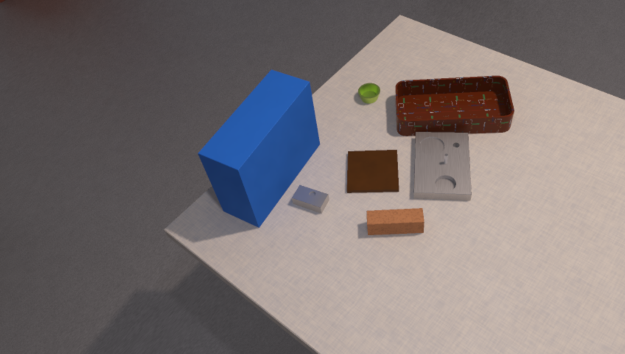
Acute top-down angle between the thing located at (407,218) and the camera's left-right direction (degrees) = 1
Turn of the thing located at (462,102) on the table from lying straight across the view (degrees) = 3
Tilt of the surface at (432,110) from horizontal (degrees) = 0
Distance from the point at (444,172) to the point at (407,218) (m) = 0.145
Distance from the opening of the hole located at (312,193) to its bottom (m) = 0.004
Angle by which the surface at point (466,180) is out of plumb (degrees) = 90
